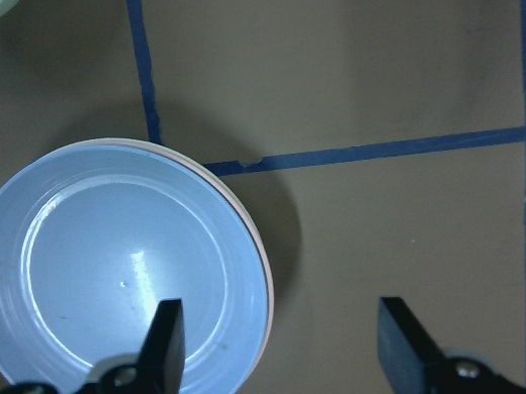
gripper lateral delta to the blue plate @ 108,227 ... 4.3 inches to the left
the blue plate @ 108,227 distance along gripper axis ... 6.7 inches
